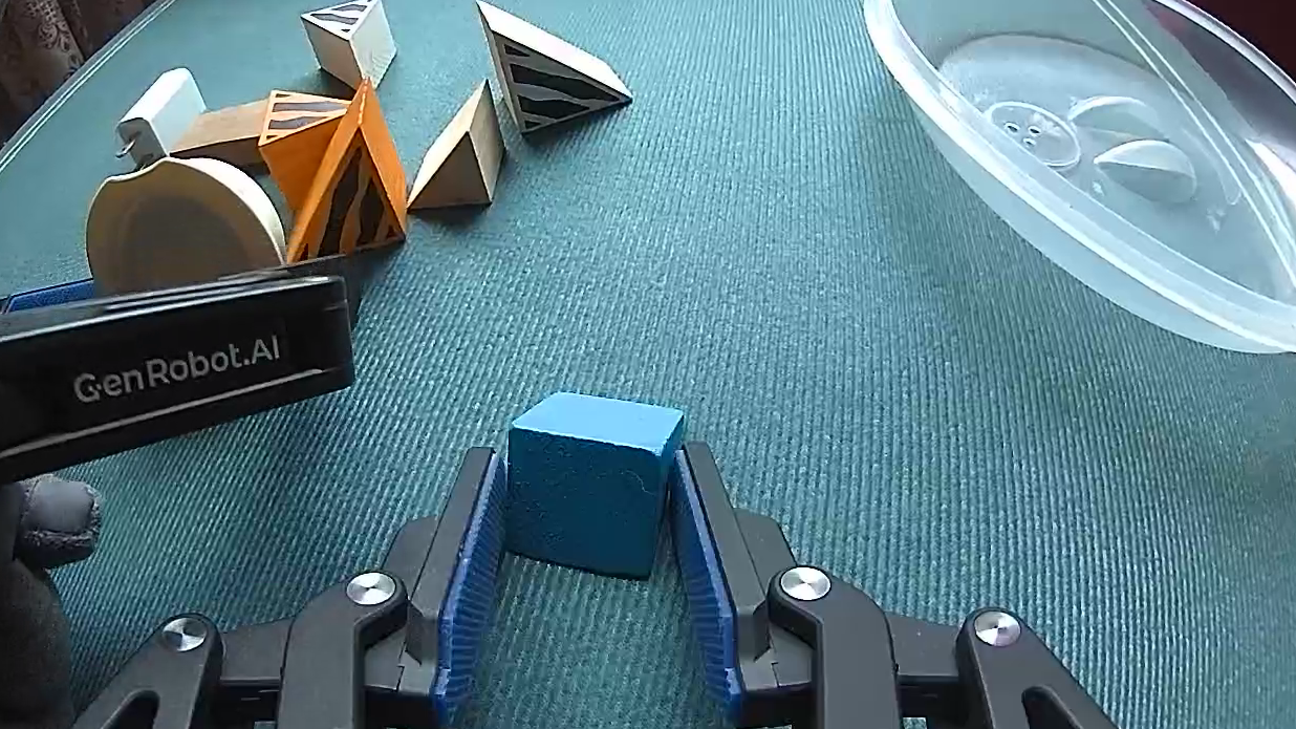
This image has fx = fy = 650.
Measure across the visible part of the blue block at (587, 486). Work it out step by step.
Physical size ≈ 3.5 cm
Edge pixels: (574, 567), (602, 397)
Size in the image = √((602 − 574)² + (567 − 397)²) = 172 px
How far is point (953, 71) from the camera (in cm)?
21.5
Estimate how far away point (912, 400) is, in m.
0.134
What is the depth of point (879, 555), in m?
0.113
